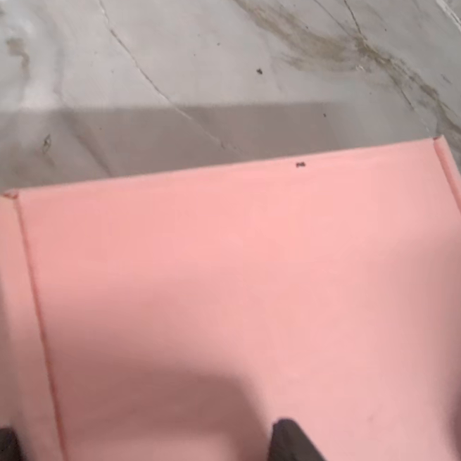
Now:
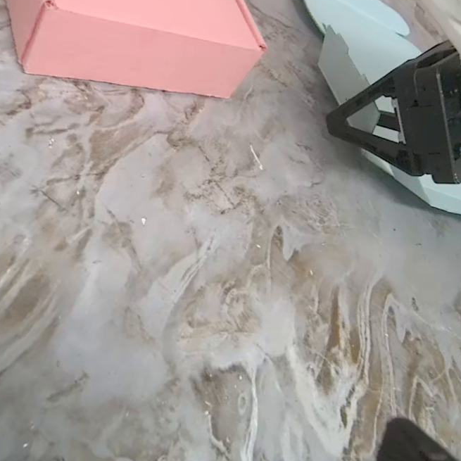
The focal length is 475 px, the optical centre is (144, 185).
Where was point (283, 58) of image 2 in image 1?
out of view
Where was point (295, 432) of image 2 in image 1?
out of view
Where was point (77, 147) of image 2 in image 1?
out of view
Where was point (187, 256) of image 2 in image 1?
out of view
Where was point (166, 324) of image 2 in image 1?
out of view
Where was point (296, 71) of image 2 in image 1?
out of view
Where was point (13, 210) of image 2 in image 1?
out of view
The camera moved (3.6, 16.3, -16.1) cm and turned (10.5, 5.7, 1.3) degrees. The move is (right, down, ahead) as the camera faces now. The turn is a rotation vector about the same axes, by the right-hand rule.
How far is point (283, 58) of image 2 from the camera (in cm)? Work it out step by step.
Same point in image 1: out of view, so can't triangulate
Depth ~ 40.4 cm
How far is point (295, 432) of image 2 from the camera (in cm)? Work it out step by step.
Same point in image 1: out of view, so can't triangulate
Depth ~ 22.6 cm
